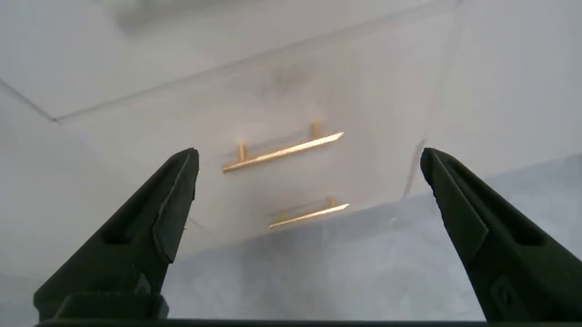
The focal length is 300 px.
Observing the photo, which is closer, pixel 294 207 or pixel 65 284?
pixel 65 284

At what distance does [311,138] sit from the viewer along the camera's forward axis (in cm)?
41.6

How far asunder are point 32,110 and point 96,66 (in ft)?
0.284

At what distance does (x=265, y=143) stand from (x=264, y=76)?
108 millimetres

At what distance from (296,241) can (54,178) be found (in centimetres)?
54.0

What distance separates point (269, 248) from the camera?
781mm

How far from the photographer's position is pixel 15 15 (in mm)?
228

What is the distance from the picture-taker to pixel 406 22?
29.4 cm

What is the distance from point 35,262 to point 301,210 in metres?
0.499

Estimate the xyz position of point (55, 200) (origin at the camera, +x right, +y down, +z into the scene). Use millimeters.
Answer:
(-324, 54, 408)

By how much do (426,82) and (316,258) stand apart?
0.517 m

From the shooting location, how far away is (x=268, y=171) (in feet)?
1.494

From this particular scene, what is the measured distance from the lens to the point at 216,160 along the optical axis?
16.26 inches

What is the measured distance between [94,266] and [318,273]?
71.2 centimetres

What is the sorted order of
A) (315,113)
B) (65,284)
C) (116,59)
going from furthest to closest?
(315,113) → (116,59) → (65,284)

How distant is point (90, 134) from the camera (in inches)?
13.03

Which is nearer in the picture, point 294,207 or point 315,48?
point 315,48

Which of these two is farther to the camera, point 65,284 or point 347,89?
point 347,89

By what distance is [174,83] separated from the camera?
0.305m

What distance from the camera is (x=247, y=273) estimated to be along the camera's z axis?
30.03 inches

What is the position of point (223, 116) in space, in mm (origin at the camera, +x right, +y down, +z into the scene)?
(-79, -54, 356)

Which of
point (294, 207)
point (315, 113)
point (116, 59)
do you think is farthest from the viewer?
point (294, 207)

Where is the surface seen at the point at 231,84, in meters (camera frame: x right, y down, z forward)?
(-0.063, -0.083, 0.323)
